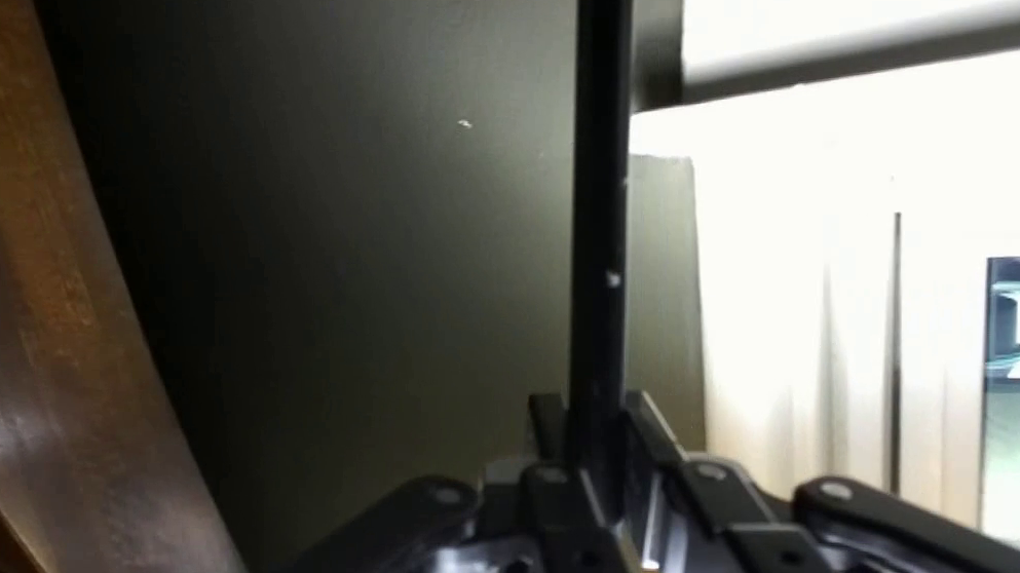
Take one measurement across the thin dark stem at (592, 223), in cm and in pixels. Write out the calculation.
Physical span ~ 1.1 cm
Endpoints: (573, 223), (627, 224)
Span in the image = sqrt((627 - 573)**2 + (224 - 223)**2) = 54 px
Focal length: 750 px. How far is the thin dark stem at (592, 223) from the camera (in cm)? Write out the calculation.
Distance from the camera = focal length * physical span / span in the image = 750 * 1.1 / 54 = 15.3 cm
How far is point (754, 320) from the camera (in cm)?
37.6
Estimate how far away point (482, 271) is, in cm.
49.5
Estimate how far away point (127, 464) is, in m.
0.38
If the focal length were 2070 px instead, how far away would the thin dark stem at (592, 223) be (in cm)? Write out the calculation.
Distance from the camera = focal length * physical span / span in the image = 2070 * 1.1 / 54 = 42.2 cm
